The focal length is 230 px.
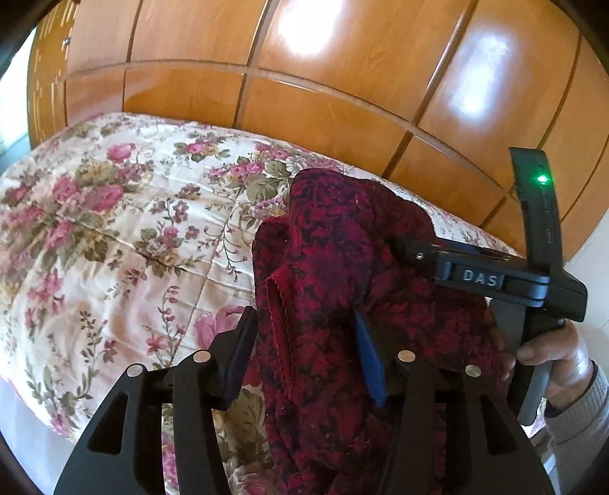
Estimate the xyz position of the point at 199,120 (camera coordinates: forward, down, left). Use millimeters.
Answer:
(482, -339, 262)

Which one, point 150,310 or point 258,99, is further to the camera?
point 258,99

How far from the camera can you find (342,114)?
1.501 ft

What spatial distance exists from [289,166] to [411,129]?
32.0 centimetres

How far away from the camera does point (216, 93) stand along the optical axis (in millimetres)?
435

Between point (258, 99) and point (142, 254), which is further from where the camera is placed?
point (258, 99)

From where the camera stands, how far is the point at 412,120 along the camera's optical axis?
1.433 feet

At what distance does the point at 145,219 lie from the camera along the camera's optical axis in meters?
0.23

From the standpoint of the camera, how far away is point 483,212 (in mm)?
569

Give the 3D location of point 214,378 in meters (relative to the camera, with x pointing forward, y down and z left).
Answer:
(0.065, 0.040, 0.029)

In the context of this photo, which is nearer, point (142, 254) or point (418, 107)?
point (142, 254)

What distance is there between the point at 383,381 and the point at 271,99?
1.826 feet

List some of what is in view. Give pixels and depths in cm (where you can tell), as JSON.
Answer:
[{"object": "glossy wooden panelled wall", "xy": [343, 95], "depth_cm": 42.6}, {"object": "flowered bedspread", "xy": [114, 236], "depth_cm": 19.8}, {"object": "dark red floral garment", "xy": [343, 274]}]

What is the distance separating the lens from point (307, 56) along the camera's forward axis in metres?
0.37

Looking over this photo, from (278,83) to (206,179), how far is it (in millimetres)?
303

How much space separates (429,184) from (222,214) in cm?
53.4

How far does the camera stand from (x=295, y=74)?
400mm

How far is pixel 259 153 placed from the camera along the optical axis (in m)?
0.39
